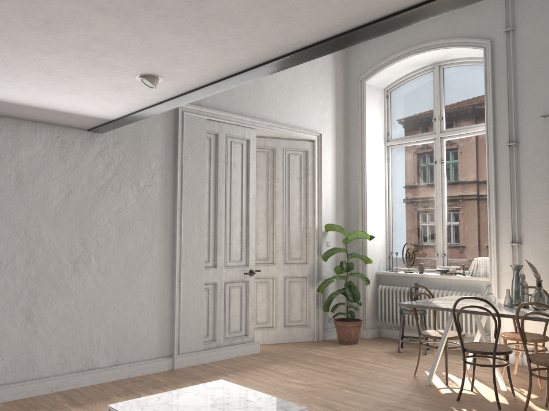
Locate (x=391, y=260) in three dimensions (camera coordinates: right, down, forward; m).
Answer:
(1.76, 0.83, 7.62)

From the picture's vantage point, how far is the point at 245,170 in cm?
641

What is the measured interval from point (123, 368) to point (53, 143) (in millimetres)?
2311

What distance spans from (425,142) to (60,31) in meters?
5.69

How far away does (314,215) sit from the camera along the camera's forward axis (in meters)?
7.17

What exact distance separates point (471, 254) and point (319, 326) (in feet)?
7.43

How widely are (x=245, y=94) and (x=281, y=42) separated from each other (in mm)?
3680

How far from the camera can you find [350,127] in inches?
303

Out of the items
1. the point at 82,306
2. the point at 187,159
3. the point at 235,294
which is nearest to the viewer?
the point at 82,306

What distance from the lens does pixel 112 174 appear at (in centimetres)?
516

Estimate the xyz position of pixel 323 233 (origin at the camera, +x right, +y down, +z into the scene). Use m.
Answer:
(0.70, 0.41, 7.28)

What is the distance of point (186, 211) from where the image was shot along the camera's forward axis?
5.74 metres

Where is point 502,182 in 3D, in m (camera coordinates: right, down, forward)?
(2.68, -0.27, 5.97)

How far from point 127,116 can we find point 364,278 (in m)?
3.91

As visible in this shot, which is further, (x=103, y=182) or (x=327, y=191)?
(x=327, y=191)

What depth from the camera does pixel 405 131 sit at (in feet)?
24.9

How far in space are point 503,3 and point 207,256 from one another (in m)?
4.63

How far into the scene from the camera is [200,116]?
5919mm

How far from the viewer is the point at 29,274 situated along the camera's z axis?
458 cm

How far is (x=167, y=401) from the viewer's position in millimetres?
3129

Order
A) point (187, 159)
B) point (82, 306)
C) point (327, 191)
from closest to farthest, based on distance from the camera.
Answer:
point (82, 306), point (187, 159), point (327, 191)

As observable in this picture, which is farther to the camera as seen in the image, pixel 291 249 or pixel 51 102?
pixel 291 249

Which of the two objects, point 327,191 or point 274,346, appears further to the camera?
point 327,191
